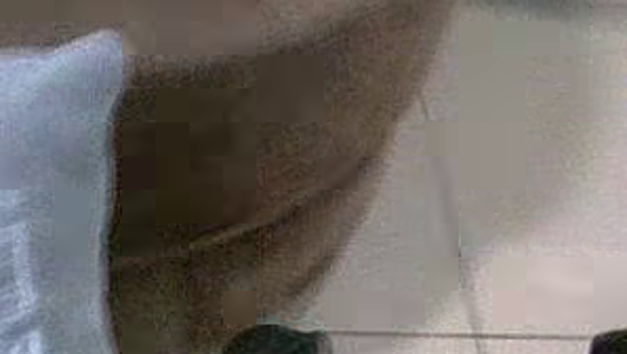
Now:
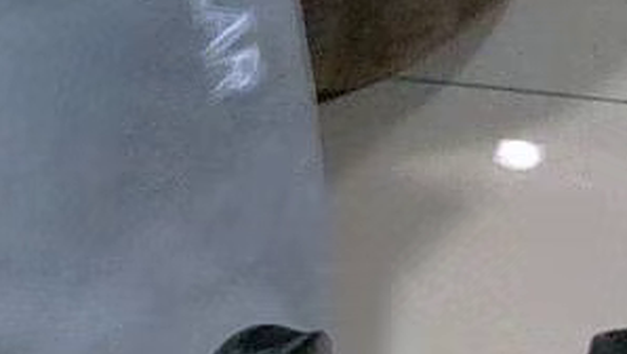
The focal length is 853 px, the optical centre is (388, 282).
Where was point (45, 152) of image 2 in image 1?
out of view
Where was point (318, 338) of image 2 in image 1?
on the gripper
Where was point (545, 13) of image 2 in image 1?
[378, 253]
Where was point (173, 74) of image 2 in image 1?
out of view
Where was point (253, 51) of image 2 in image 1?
out of view
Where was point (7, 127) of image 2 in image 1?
out of view
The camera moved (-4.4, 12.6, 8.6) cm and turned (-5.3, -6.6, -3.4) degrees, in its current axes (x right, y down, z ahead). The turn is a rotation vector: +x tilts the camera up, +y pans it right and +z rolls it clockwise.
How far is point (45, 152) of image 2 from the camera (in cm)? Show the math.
Same point in image 1: out of view, so can't triangulate
Depth by eye: about 28.8 cm
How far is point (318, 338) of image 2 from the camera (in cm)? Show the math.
Same point in image 1: it moves with the camera, so can't triangulate
Depth by eye: about 9.7 cm
